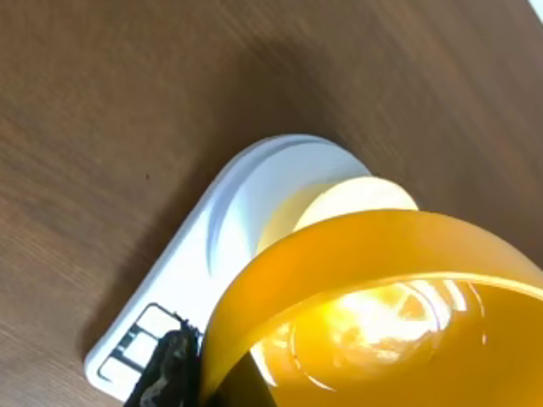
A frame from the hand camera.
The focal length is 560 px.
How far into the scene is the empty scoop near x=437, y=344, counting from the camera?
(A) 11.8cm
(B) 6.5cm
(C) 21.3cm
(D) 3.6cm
(A) 11.8cm
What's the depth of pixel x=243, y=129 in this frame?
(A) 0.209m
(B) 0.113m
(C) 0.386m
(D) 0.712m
(C) 0.386m
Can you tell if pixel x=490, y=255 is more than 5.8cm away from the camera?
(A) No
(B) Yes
(B) Yes
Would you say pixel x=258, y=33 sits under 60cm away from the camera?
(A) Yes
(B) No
(A) Yes
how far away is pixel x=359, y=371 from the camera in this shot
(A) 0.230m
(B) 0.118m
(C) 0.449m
(B) 0.118m
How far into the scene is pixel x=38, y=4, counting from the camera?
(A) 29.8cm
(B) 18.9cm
(A) 29.8cm
